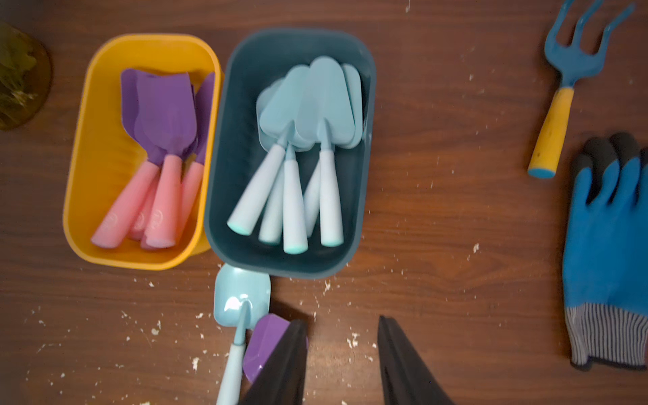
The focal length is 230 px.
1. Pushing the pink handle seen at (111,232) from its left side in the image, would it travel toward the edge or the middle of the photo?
the middle
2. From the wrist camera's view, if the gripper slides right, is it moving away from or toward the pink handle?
away from
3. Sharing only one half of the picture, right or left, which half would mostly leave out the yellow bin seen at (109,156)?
right
